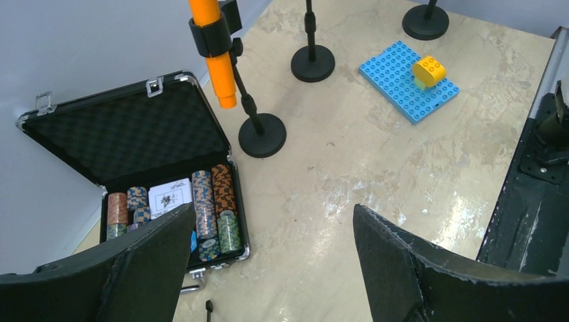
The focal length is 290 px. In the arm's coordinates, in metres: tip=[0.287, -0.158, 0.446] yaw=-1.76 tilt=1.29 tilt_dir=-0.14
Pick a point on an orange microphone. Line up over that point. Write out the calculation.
Orange microphone: pixel (208, 20)
Going straight down, the gripper lands at: (319, 275)
Offset right in the picture ~ -0.100 m
Offset up in the picture ~ 0.259 m
Picture right, in the arm's axes = (cos(yaw), sin(yaw)) = (cos(-1.76), sin(-1.76)) = (-0.188, -0.982)
Picture up, in the arm's axes = (-sin(yaw), cos(yaw)) = (0.982, -0.188)
Move = offset right * picture right + offset up * picture up = -0.100 * (-0.188, -0.982) + 0.259 * (0.982, -0.188) = (0.273, 0.050) m
Target = tip + move = (0.287, -0.158) + (0.273, 0.050) = (0.560, -0.108) m
Length of the move = sqrt(0.273**2 + 0.050**2) = 0.278 m
Lined up before moving (within 0.02 m)? 0.278 >= 0.02, so no
